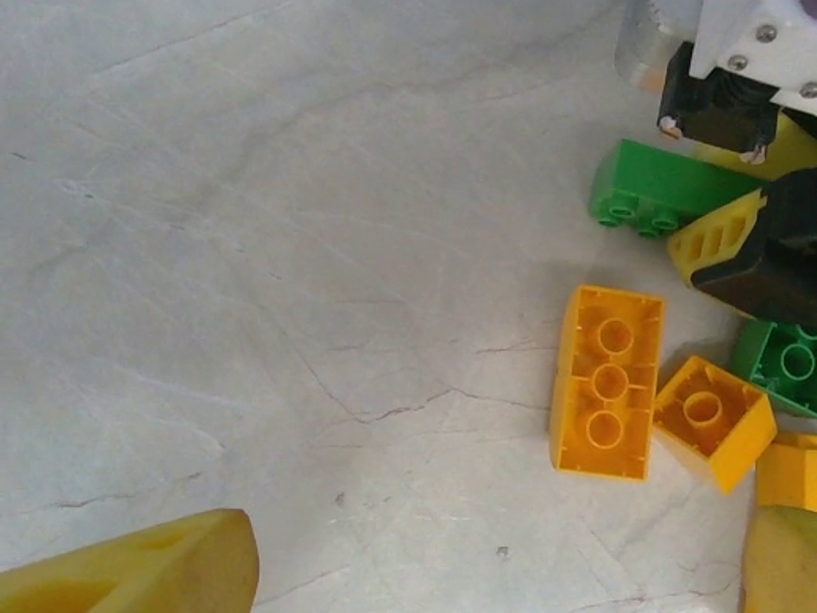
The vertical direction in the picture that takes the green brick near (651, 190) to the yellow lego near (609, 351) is down.
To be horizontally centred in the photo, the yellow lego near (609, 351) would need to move left.
